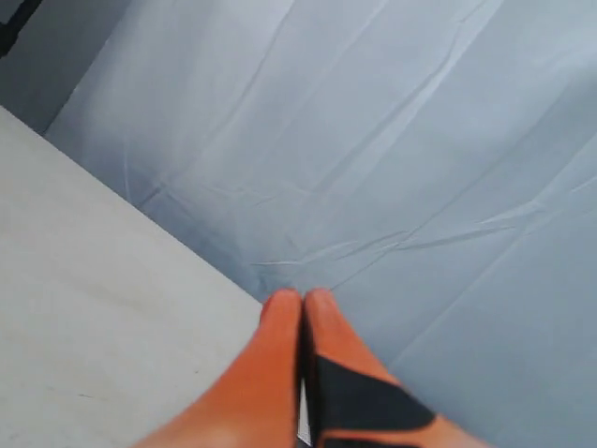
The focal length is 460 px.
- I need to know which is nearer the camera, the spot at pixel (x=178, y=162) or the spot at pixel (x=82, y=382).
- the spot at pixel (x=82, y=382)
- How far does the spot at pixel (x=272, y=201) lie from the point of view of this shot in cm?
- about 74.0 cm
- Find the distance between the spot at pixel (x=484, y=22) and the camera. (Unit: cm)
- about 64.8 cm
- Find the depth of the spot at pixel (x=424, y=112). (Unit: cm)
- about 68.7 cm
- does the camera sit more than 200 cm from the spot at pixel (x=462, y=79)
- no
- Between the spot at pixel (x=96, y=103) and the spot at pixel (x=424, y=112), what's the distance in cm?
- about 50.3 cm
